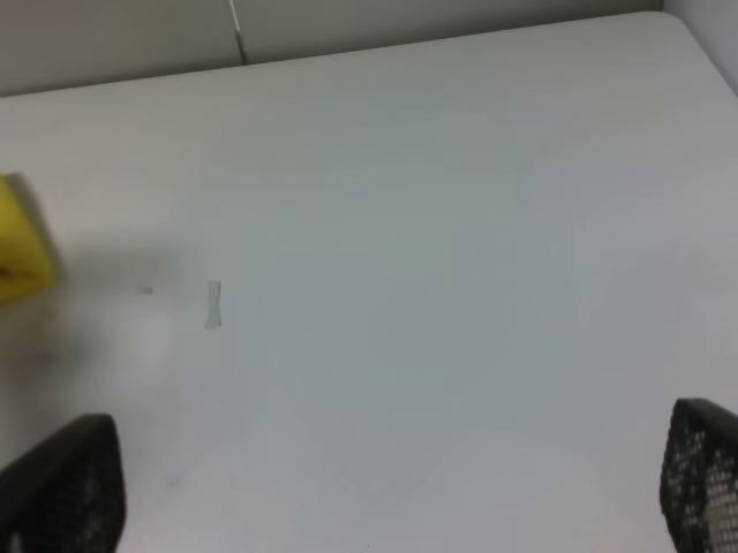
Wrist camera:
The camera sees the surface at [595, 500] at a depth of 358mm.
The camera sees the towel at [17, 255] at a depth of 480mm.
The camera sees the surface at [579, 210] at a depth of 488mm.
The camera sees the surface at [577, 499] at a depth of 359mm.
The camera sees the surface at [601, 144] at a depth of 529mm.
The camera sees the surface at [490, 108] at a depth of 570mm.
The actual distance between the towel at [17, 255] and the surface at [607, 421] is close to 394mm.
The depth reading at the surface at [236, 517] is 371mm.
